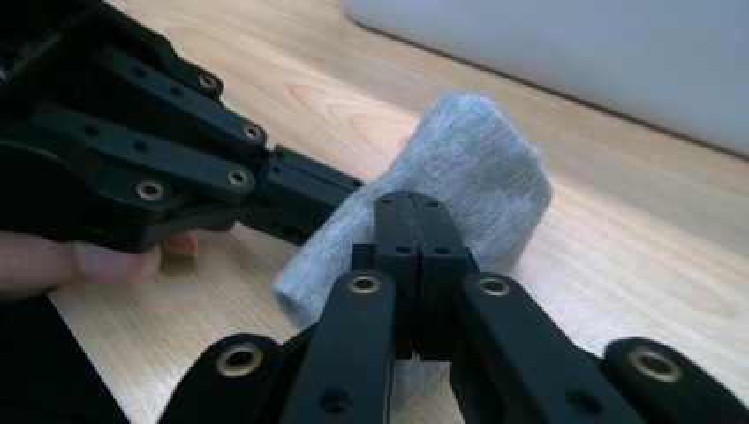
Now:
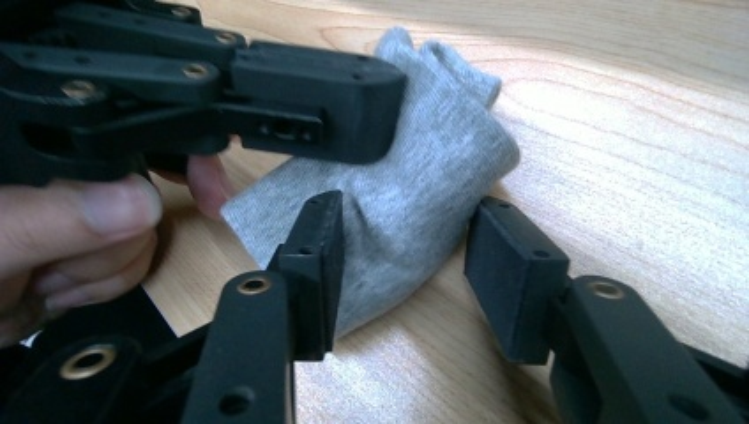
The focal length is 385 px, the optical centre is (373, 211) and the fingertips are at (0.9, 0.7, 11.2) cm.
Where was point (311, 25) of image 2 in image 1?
[281, 79]
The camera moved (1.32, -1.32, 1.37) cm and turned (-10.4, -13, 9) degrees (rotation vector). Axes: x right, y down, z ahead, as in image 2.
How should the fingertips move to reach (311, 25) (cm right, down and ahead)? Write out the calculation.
Match in image 1: (281, 79)
Lens distortion: small
Corrected for the turn = (281, 79) rotated by (10.4, 13, -9) degrees = (340, 12)
Disparity in x = 340 - 311 = 29 px
Pixels from centre = 340 - 373 = -33 px
Depth = (focal length × move right - pixels from centre × move ahead) / disparity = (385 × 1.32 - (-33) × 1.37) / 29 = (508.2 - (-45.21)) / 29 = 553.41 / 29 = 19.1 cm
Right of the camera = (x - centre x) × depth / focal length = (311 - 373) × 19.1 / 385 = -3.1 cm
Down from the camera = (y - centre y) × depth / focal length = (25 - 211) × 19.1 / 385 = -9.2 cm
From the fingertips = (right, down, depth) - fingertips = (-3.1, -9.2, 19.1) - (0.9, 0.7, 11.2) = (-4.0, -9.9, 7.9) cm
If I closed now, would that point be between the fingertips? no
